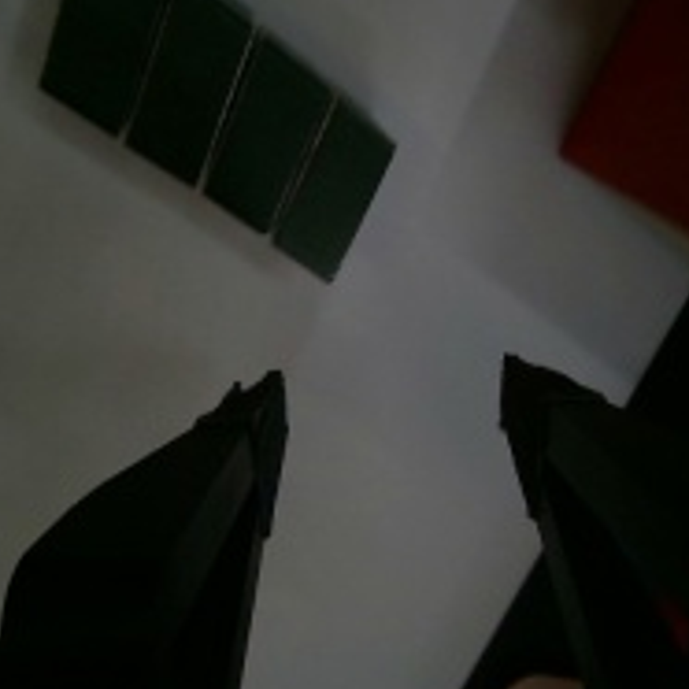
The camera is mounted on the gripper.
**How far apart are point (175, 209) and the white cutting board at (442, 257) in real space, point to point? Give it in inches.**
4.0 in

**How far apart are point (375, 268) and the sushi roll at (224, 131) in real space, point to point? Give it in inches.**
2.8 in

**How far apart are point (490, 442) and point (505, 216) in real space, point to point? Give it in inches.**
3.1 in

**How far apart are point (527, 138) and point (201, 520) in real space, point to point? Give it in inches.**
6.9 in

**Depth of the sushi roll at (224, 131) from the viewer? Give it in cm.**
18.3 cm

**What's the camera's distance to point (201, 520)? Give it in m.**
0.088 m

